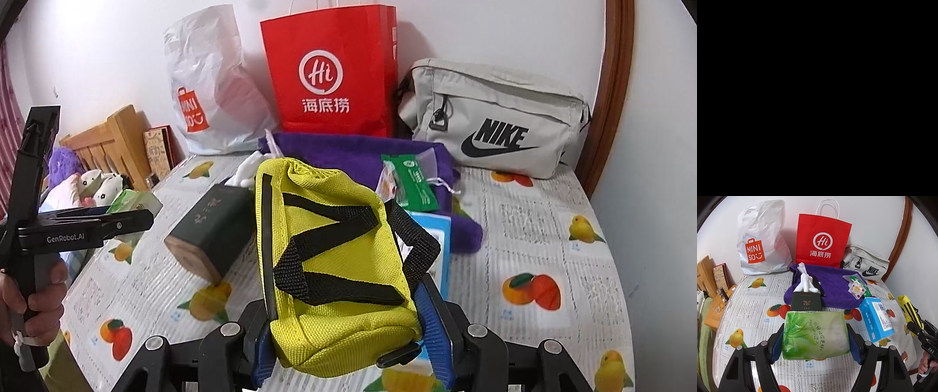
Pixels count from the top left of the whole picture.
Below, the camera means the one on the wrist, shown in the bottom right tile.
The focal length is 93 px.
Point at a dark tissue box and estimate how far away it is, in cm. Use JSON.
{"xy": [806, 301], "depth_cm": 23.3}
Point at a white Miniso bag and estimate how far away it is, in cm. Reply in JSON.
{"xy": [761, 241], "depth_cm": 22.9}
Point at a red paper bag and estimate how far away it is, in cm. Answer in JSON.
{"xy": [823, 242], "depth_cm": 34.3}
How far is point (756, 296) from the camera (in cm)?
28.5
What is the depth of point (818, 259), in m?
0.409
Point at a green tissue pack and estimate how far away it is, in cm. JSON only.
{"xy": [816, 335], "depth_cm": 9.1}
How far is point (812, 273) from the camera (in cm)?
41.4
